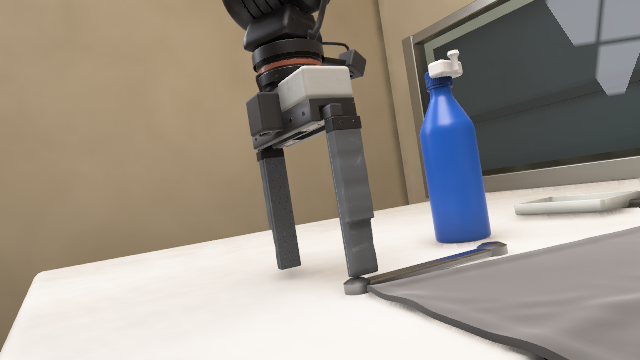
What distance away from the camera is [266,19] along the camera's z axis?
1.393 ft

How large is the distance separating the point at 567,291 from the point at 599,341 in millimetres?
84

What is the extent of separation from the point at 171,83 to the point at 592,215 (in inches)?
62.14

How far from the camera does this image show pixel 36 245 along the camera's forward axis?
152.5 cm

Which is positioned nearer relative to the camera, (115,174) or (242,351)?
(242,351)

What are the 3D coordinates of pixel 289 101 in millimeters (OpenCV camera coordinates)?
(-27, -69, 402)

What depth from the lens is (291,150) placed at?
203.7 cm

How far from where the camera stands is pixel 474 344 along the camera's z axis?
8.58 inches

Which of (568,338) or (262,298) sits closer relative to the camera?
(568,338)

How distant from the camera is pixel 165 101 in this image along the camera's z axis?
1.783 m

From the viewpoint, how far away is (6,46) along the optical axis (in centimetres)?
153.8

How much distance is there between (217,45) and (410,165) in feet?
3.505

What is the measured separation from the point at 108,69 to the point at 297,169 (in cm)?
84.6

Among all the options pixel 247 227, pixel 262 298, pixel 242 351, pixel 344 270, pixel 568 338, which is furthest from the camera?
pixel 247 227

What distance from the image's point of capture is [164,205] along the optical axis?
1.742 metres

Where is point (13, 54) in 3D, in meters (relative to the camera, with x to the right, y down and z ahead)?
(-1.033, -0.423, 1.546)

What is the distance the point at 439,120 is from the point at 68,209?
1458 mm

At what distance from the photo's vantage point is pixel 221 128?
6.185 ft

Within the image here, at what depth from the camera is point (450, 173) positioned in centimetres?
53.5

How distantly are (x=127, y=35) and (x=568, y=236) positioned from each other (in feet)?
5.613

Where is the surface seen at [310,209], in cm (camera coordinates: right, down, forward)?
(-4.3, 13.2, 205.5)

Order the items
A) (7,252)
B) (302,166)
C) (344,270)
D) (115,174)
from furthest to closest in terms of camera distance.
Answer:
(302,166) → (115,174) → (7,252) → (344,270)

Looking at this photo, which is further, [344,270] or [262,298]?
[344,270]
